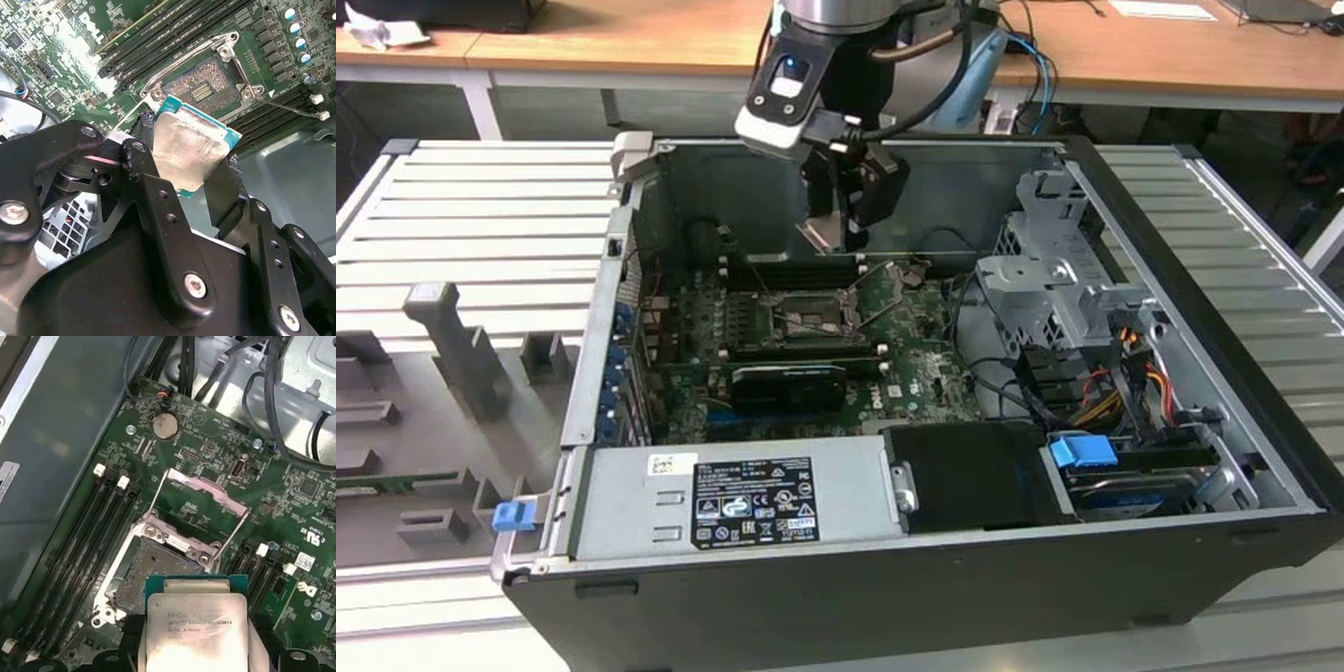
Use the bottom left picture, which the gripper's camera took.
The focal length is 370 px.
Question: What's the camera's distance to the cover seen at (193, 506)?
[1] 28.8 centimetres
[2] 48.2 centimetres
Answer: [1] 28.8 centimetres

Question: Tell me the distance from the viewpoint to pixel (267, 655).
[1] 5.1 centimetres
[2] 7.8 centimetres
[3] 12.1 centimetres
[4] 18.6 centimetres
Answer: [3] 12.1 centimetres

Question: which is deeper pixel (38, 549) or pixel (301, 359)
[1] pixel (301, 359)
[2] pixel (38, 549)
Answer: [2] pixel (38, 549)

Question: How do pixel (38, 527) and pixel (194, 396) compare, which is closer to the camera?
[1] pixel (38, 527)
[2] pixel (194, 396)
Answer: [1] pixel (38, 527)

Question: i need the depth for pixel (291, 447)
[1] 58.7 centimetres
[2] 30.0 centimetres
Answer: [2] 30.0 centimetres

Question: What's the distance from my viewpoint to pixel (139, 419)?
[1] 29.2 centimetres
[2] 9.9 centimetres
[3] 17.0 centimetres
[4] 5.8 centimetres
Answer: [1] 29.2 centimetres

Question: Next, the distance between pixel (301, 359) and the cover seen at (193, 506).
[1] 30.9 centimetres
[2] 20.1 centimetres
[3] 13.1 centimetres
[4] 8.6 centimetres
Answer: [3] 13.1 centimetres

